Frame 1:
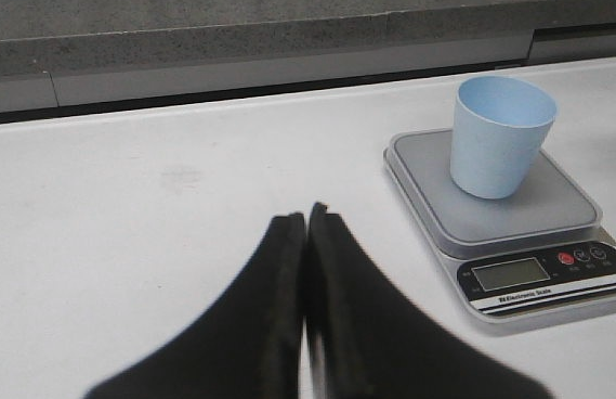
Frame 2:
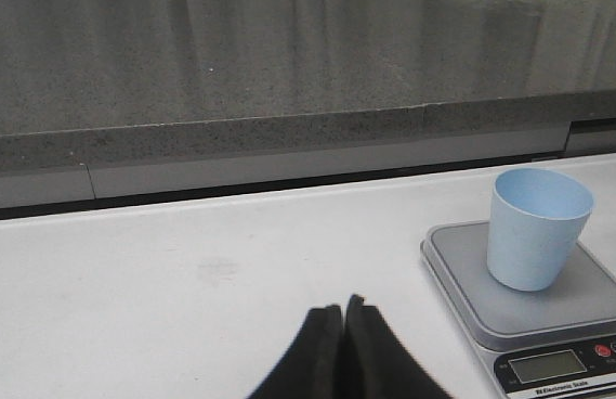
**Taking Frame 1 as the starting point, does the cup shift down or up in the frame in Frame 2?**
down

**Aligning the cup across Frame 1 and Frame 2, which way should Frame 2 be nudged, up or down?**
up

